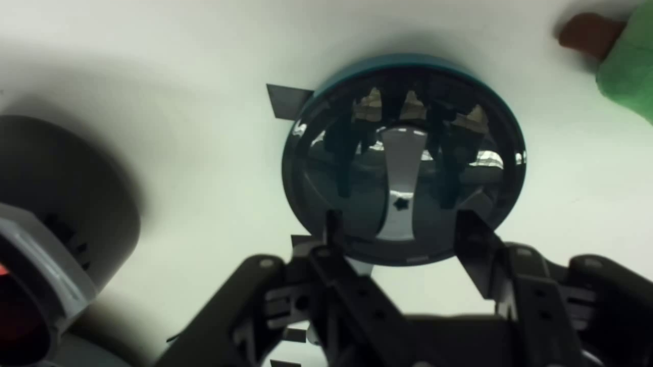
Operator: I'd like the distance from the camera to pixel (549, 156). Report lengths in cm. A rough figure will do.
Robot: Around 20 centimeters.
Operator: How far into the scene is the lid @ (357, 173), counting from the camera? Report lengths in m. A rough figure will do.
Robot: Around 0.18 meters.
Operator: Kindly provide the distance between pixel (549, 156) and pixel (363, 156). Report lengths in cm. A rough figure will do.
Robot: Around 10 centimeters.
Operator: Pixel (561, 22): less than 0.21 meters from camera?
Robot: Yes.
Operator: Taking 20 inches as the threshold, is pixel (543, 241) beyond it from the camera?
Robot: No.
